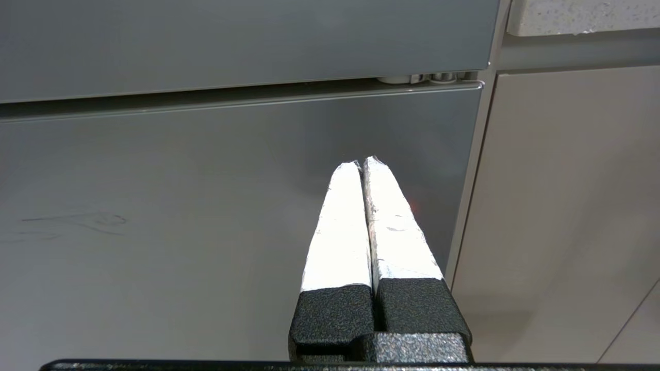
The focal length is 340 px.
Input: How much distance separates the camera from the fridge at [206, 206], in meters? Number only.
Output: 0.310
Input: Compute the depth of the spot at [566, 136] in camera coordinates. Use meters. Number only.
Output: 0.375
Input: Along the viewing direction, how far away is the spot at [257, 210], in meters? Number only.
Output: 0.315
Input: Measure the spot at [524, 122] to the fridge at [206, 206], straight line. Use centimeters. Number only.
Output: 34.6
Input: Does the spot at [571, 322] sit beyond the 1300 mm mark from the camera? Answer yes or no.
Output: no
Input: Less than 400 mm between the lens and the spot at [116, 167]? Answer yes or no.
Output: yes
